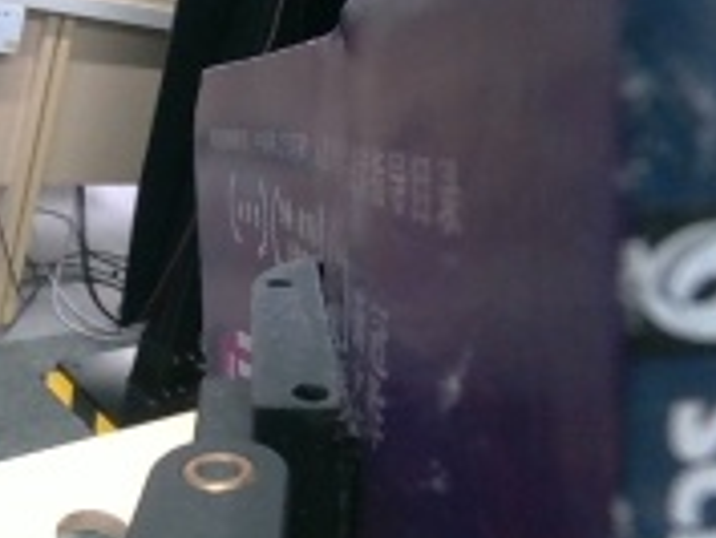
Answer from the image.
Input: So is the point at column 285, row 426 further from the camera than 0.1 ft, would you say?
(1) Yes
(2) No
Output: (1)
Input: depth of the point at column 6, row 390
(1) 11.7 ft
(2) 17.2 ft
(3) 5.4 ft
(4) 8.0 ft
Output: (3)
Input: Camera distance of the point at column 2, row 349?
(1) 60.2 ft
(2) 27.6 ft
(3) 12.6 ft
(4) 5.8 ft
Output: (4)
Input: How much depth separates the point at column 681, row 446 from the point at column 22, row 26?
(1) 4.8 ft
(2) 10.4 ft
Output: (1)
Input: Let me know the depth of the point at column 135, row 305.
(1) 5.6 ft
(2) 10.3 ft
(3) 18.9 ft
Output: (1)
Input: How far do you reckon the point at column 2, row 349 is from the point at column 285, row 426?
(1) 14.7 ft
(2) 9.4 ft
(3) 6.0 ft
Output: (3)
